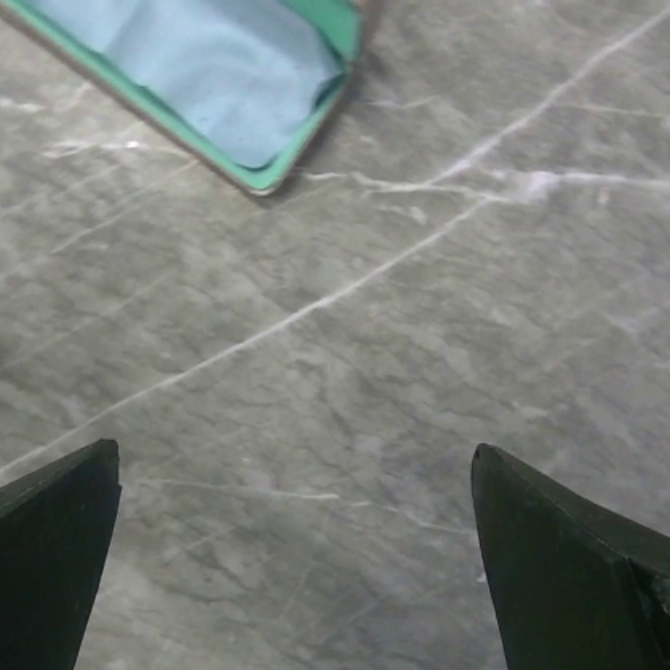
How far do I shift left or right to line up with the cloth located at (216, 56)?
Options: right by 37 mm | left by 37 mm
left by 37 mm
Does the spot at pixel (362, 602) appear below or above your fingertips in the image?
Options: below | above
below
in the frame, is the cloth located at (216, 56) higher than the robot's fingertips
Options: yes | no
yes
